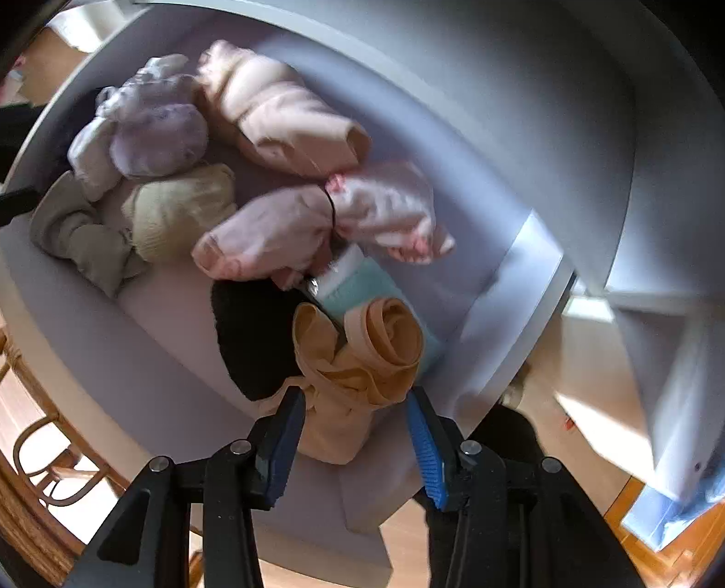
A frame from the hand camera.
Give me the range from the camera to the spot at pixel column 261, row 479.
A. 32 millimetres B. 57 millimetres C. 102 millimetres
B. 57 millimetres

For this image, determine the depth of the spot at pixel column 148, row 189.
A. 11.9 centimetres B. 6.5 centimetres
A. 11.9 centimetres

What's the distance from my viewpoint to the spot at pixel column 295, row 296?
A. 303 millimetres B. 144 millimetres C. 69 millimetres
B. 144 millimetres

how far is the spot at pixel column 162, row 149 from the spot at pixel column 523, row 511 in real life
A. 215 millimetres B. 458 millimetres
A. 215 millimetres

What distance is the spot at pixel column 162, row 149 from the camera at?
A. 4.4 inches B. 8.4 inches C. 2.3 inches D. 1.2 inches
A. 4.4 inches

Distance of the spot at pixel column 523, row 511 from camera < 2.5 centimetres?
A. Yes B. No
B. No

